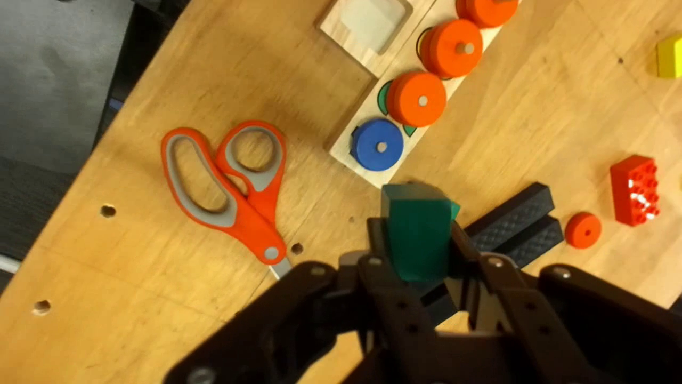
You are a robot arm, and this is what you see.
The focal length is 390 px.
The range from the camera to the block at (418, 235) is 154 mm.
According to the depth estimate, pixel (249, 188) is 267 mm from the camera.
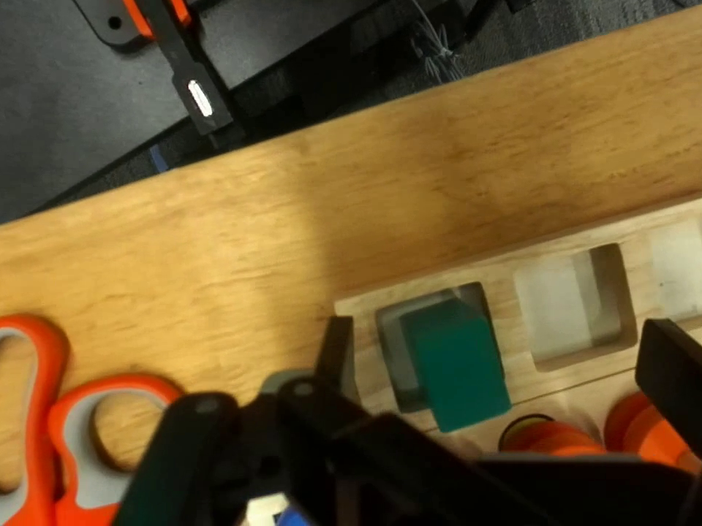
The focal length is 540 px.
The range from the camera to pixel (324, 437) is 98 mm.
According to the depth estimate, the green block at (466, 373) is 159 mm from the camera.
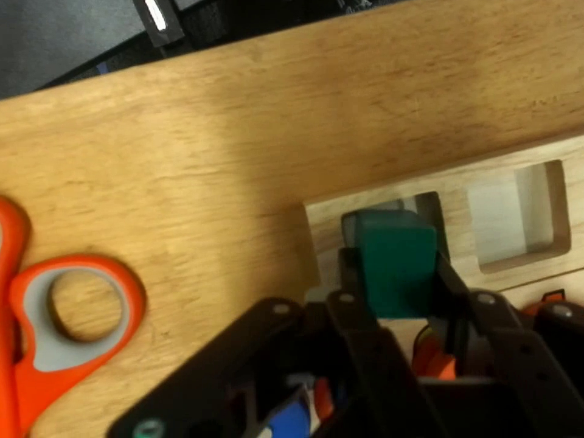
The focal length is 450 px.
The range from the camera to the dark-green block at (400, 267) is 145 mm.
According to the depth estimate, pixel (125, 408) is 188 mm from the camera.
